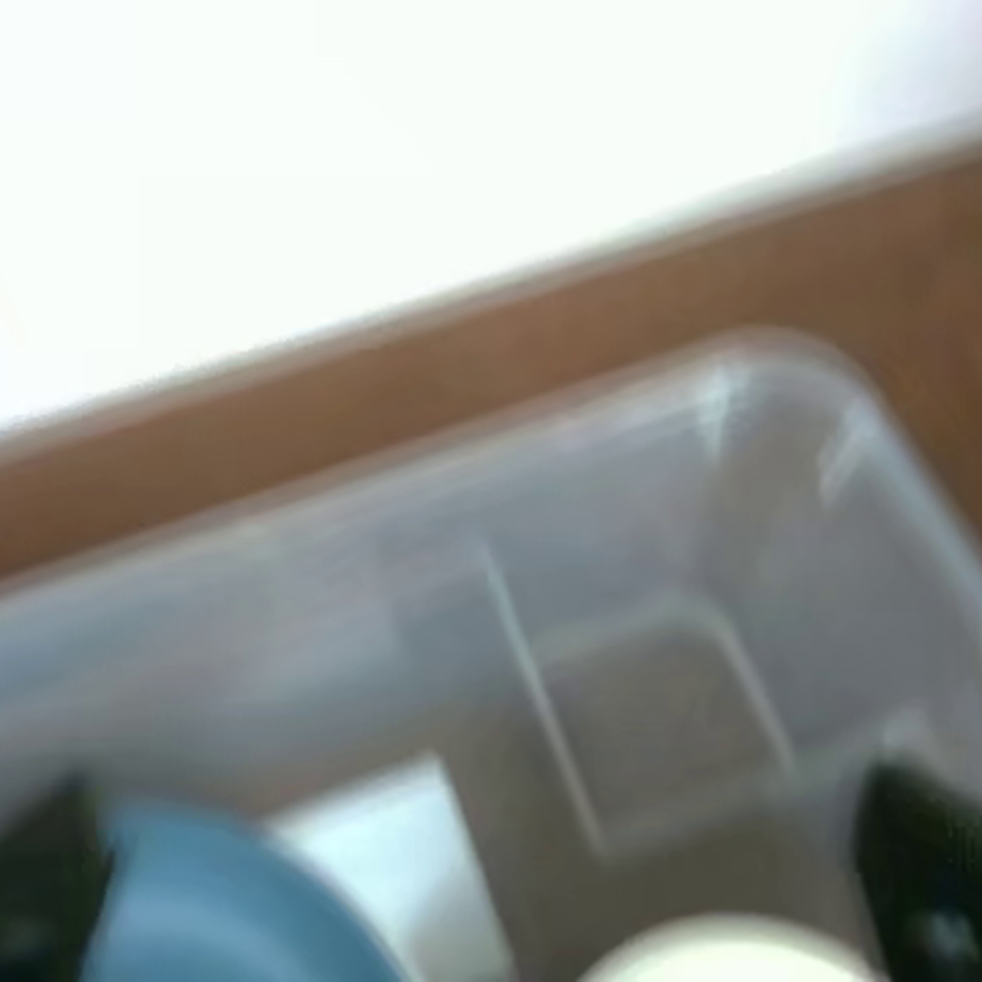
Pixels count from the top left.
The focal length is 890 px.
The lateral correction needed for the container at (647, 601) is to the right.
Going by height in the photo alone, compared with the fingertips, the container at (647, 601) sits higher.
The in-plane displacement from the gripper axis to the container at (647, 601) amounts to 0.059 m right and 0.111 m down.
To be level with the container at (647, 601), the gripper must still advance 0.210 m.
